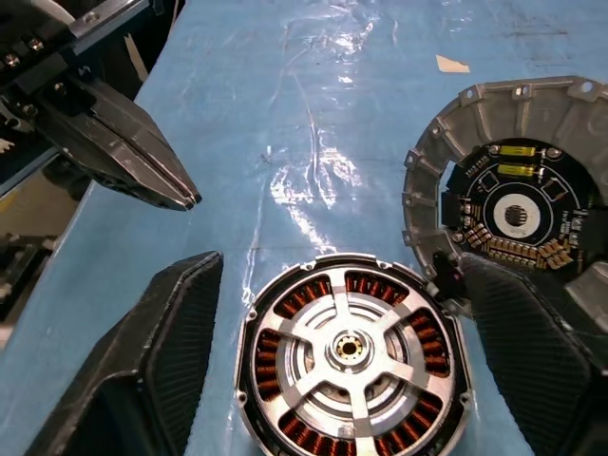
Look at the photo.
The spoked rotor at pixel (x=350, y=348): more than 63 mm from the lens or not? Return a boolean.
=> True
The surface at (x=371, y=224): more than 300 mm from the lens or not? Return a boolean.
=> False
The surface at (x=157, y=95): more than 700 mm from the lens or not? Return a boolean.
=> False
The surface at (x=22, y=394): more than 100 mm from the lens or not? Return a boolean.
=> True
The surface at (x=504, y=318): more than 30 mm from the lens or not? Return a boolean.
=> True
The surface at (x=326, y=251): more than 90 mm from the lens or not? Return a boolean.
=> True
